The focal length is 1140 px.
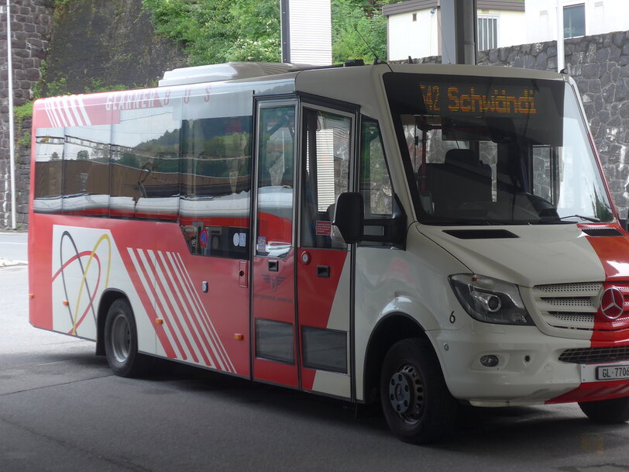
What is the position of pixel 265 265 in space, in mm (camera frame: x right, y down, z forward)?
(-403, 241, 9421)

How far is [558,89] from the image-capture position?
8.93 m

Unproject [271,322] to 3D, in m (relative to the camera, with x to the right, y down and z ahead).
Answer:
(-0.35, 0.71, 9.35)

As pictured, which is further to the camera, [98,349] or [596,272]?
[98,349]

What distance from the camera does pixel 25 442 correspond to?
845cm

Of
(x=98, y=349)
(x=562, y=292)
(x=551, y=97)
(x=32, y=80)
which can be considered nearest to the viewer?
(x=562, y=292)

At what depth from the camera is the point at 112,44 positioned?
44.8 m

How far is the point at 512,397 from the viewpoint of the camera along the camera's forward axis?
24.3 feet

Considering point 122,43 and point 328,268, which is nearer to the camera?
point 328,268

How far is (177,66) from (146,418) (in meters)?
35.8

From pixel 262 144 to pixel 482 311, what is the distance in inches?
115

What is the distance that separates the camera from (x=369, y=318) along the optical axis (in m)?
8.24

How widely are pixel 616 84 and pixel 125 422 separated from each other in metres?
21.3

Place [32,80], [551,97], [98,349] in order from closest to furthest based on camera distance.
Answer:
[551,97]
[98,349]
[32,80]

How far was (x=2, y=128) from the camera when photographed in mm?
43786

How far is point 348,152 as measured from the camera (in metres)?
8.60

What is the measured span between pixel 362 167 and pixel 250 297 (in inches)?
69.3

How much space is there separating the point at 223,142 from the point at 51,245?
3.60 metres

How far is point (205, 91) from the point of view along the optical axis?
34.4 feet

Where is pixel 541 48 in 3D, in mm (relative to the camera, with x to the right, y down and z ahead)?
(6040, -4979, 29984)

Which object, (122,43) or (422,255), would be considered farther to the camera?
(122,43)

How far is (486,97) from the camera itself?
8.59 m

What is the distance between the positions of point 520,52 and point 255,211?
22.5m
